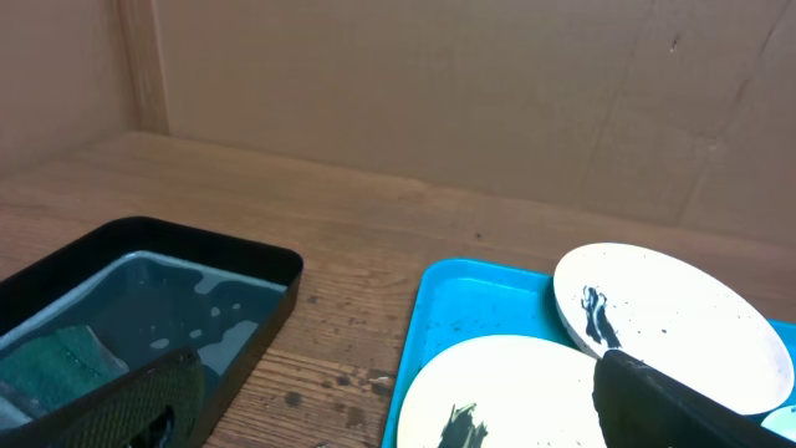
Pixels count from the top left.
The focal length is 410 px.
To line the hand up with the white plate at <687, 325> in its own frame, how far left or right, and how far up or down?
Shift 26.1 centimeters to the right and 16.8 centimeters down.
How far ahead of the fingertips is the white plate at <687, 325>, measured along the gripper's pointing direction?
21.5 centimeters ahead.
